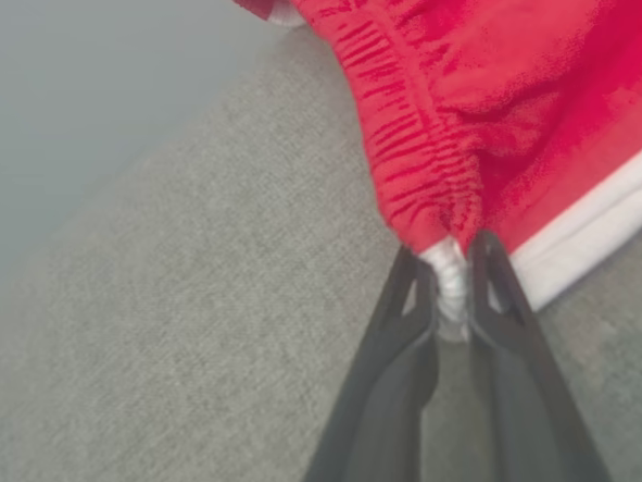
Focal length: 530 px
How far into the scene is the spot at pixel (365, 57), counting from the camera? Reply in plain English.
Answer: The z-distance from the camera to the spot at pixel (365, 57) is 122 millimetres.
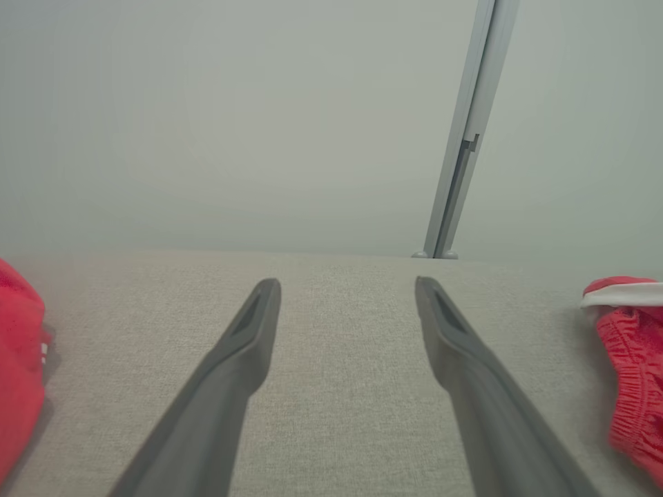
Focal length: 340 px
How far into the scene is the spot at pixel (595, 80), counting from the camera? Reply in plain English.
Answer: The z-distance from the camera to the spot at pixel (595, 80) is 621 millimetres.
